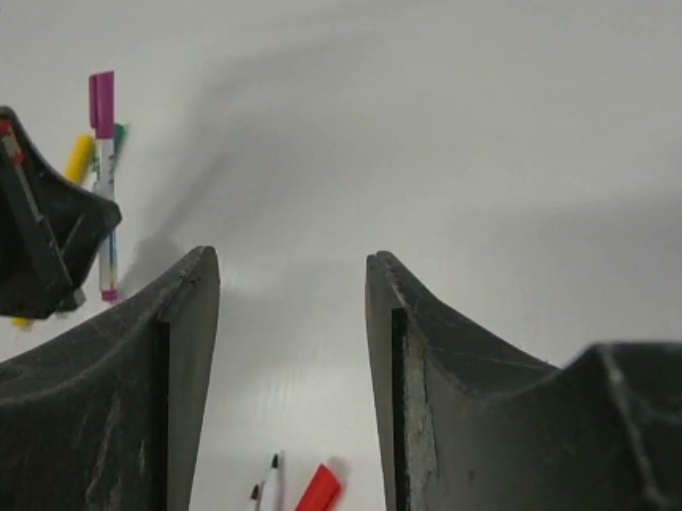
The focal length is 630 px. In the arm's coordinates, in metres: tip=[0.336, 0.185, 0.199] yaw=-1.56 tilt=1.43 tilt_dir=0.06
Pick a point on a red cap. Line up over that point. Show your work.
Red cap: at (313, 510)
Where the gripper would land: (430, 412)
Offset right in the picture ≈ -0.057 m
Offset up in the picture ≈ -0.042 m
Picture right, in the arm's axes = (cos(yaw), sin(yaw)) = (cos(-1.56), sin(-1.56)) = (0.011, -1.000)
Picture up, in the arm's axes = (-sin(yaw), cos(yaw)) = (1.000, 0.011)
Move = offset right * picture right + offset up * picture up = -0.057 * (0.011, -1.000) + (-0.042) * (1.000, 0.011) = (-0.043, 0.057) m
Target = tip + move = (0.336, 0.185) + (-0.043, 0.057) = (0.293, 0.242) m
Distance to move = sqrt((-0.043)^2 + 0.057^2) = 0.071 m
Lined up before moving (within 0.02 m)? 0.071 >= 0.02, so no
